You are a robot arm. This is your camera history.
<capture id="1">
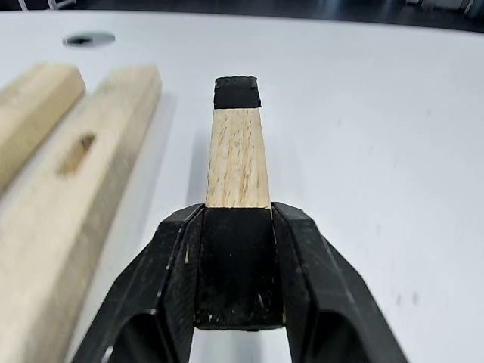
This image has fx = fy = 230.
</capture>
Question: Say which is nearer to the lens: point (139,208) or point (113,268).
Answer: point (113,268)

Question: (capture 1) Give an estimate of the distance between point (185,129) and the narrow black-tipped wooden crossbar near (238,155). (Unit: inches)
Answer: 3.2 inches

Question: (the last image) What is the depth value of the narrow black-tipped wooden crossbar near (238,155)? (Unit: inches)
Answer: 4.4 inches

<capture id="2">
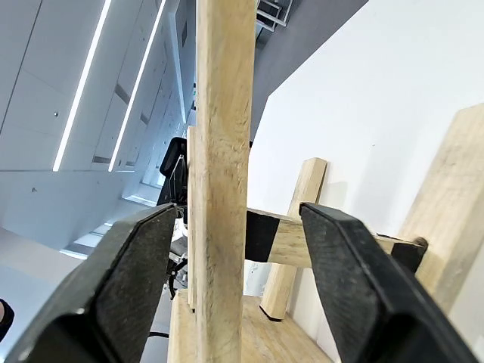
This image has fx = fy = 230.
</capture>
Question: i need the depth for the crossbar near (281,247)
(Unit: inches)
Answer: 5.5 inches

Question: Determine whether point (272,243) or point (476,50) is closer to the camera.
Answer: point (272,243)

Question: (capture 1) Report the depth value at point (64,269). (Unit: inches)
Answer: 3.2 inches

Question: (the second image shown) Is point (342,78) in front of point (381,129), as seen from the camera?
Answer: nope

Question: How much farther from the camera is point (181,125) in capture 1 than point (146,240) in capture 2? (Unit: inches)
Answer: 4.0 inches

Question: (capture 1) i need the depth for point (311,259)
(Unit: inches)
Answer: 2.4 inches

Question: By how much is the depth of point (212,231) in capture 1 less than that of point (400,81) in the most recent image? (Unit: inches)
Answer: 6.2 inches

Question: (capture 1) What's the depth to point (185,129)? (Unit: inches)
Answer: 6.9 inches

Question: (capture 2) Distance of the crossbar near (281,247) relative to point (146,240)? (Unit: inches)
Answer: 3.3 inches

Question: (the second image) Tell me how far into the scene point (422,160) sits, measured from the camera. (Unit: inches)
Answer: 7.7 inches

